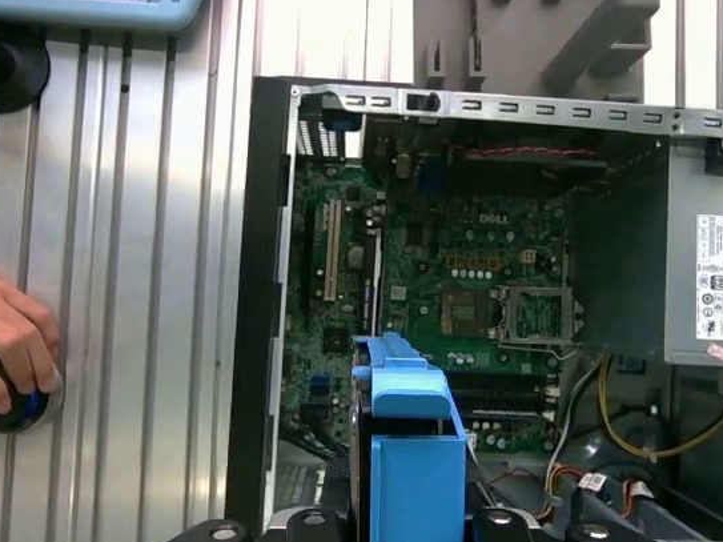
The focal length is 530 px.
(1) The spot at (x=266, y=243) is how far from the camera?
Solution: Approx. 30.3 centimeters.
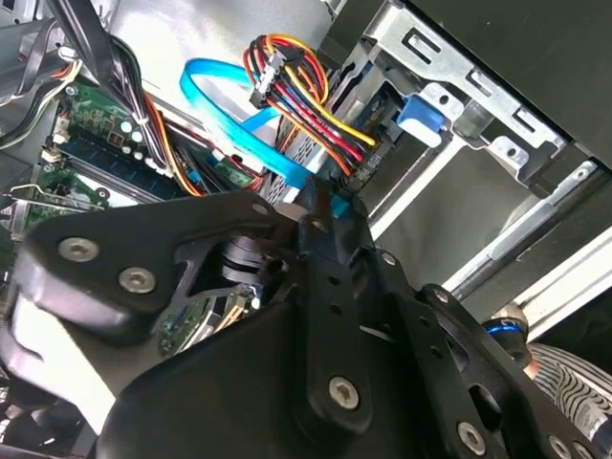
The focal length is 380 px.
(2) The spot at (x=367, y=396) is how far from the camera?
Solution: Approx. 6.5 centimeters.
